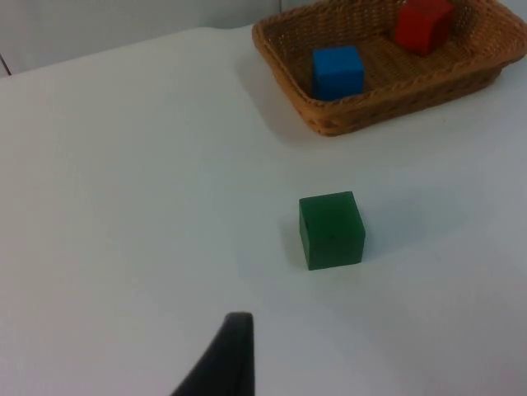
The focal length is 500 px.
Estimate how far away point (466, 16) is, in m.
0.643
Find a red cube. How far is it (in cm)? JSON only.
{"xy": [425, 21], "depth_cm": 60.8}
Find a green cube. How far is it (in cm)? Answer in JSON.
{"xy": [332, 227], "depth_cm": 43.3}
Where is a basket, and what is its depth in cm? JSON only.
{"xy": [405, 82], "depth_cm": 52.8}
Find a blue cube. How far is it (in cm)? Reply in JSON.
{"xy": [338, 66], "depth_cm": 55.6}
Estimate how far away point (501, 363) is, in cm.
39.9
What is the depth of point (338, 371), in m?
0.402
